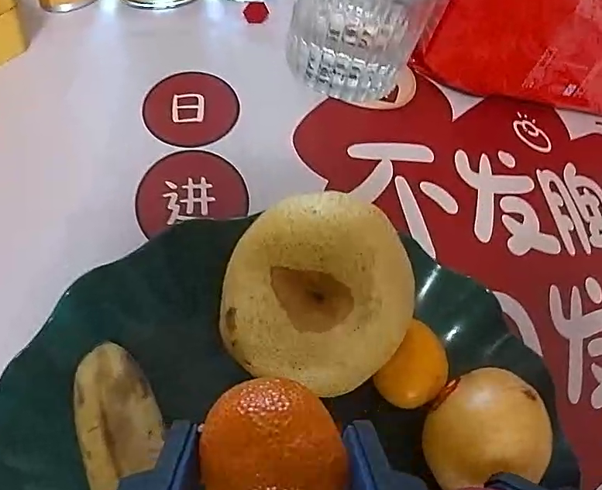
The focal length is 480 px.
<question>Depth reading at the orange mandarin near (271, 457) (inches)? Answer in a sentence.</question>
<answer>Seen from the camera, the orange mandarin near (271, 457) lies at a depth of 3.8 inches.</answer>
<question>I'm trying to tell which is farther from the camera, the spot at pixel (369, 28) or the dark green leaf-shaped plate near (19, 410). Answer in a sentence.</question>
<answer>Ranking the spot at pixel (369, 28) and the dark green leaf-shaped plate near (19, 410) by depth, the farther comes out as the spot at pixel (369, 28).</answer>
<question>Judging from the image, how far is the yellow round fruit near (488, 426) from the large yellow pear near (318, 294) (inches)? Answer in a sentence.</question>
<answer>Taking depth into account, the yellow round fruit near (488, 426) and the large yellow pear near (318, 294) are 3.0 inches apart.</answer>
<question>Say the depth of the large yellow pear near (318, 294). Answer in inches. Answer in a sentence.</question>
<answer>Measured from the camera, the large yellow pear near (318, 294) is 5.9 inches away.</answer>
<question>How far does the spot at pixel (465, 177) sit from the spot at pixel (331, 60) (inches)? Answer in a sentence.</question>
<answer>The segment joining the spot at pixel (331, 60) and the spot at pixel (465, 177) has a length of 4.2 inches.</answer>
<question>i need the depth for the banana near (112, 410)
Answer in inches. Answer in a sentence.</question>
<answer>The z-distance from the camera to the banana near (112, 410) is 5.6 inches.</answer>
